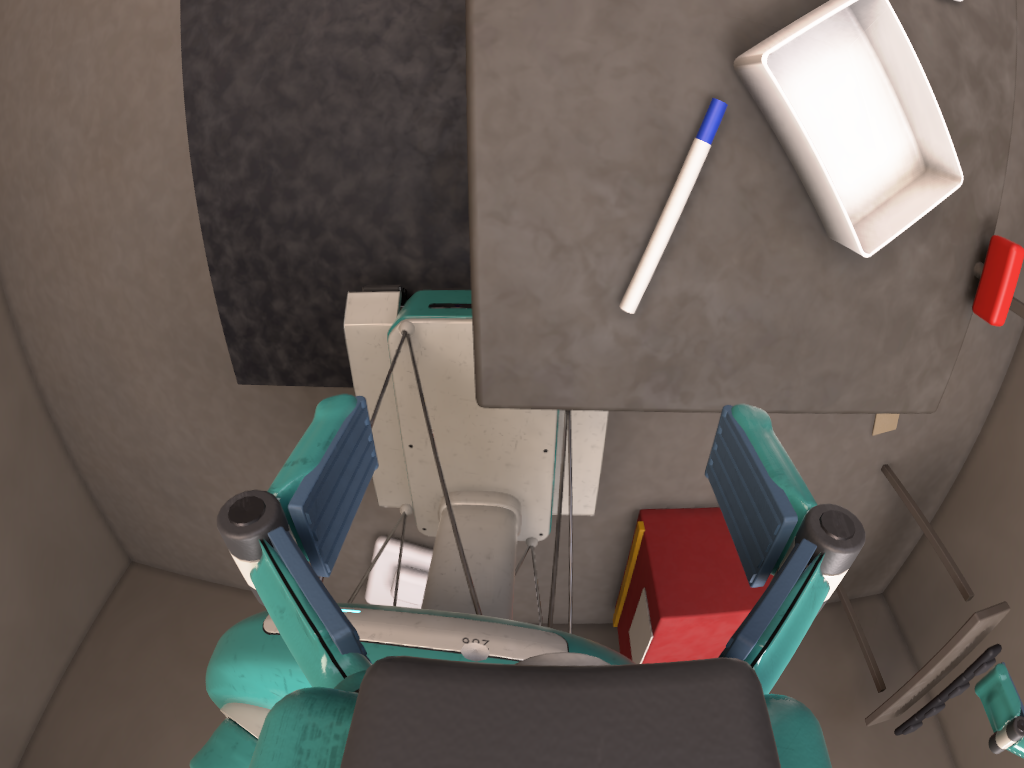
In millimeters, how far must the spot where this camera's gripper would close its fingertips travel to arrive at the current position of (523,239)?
329

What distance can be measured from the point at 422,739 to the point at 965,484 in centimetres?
194.7

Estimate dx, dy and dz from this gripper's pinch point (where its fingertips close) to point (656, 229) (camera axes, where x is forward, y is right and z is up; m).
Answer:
(0.274, 0.118, 0.150)

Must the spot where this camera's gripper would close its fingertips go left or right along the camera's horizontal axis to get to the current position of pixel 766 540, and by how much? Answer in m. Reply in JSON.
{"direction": "right", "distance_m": 0.047}

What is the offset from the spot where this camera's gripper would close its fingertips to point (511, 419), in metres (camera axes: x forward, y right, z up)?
(0.756, -0.010, -0.050)

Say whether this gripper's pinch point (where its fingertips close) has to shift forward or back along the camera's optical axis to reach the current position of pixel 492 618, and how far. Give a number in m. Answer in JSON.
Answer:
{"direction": "forward", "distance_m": 0.270}

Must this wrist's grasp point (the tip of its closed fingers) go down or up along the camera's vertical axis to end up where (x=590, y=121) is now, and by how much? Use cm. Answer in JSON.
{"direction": "up", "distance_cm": 23.5}

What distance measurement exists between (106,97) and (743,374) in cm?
140.8

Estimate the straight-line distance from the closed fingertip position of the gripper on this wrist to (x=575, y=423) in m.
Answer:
0.84

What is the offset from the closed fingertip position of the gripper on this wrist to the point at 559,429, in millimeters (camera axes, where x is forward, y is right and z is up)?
(841, 85, -76)

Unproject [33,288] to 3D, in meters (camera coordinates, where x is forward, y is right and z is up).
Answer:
(1.014, -1.489, 0.297)

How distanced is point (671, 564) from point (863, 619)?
1.15 m

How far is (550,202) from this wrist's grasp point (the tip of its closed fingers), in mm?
328

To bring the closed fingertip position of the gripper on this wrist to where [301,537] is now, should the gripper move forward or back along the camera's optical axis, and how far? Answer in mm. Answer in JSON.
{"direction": "back", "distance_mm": 37}

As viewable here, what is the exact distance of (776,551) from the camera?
0.09m

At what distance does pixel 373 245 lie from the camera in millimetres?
953

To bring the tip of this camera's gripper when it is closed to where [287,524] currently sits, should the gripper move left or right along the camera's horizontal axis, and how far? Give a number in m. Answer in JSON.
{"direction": "left", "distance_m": 0.056}

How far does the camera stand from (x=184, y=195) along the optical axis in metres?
0.90

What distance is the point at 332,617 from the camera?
7.2cm

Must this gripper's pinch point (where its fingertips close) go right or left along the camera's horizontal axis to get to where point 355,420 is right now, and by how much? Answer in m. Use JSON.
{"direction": "left", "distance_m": 0.049}
